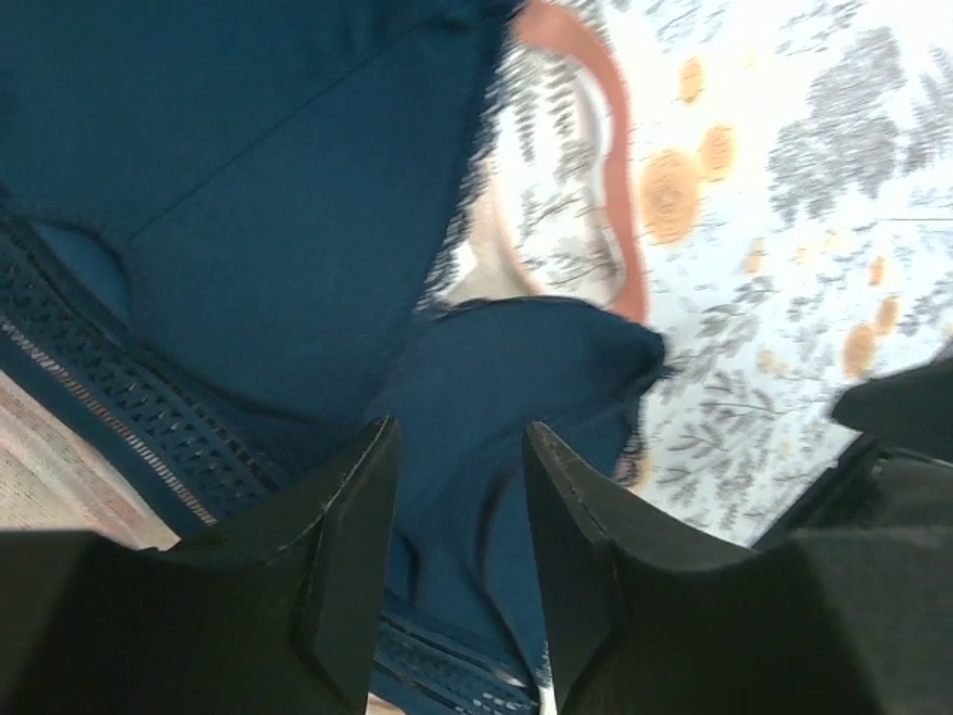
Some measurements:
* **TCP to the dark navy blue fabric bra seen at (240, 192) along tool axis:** 5.1 centimetres
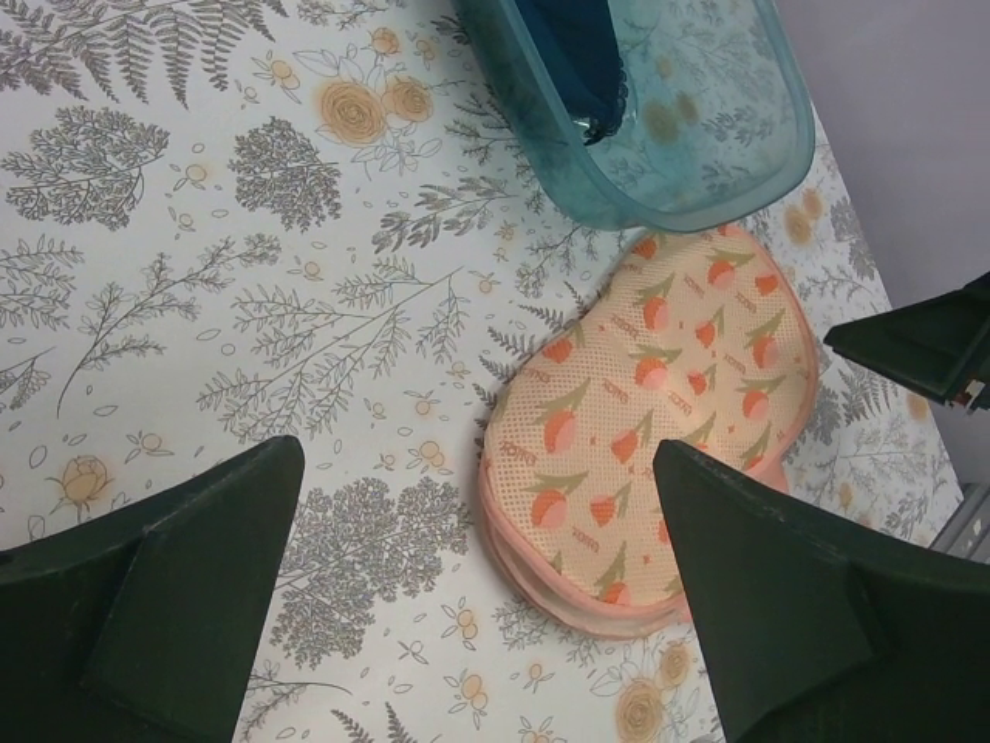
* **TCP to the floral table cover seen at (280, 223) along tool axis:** 18.4 centimetres
